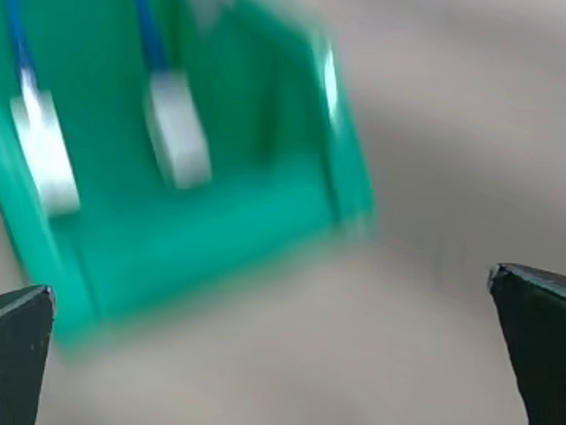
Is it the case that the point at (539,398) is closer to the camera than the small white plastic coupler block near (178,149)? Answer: yes
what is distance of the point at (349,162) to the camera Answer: 22.0 centimeters
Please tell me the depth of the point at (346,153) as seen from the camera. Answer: 21.9 centimeters
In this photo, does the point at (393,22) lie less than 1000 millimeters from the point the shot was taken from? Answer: yes
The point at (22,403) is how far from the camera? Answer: 8.0 centimeters
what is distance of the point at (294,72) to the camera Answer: 22.8 centimeters
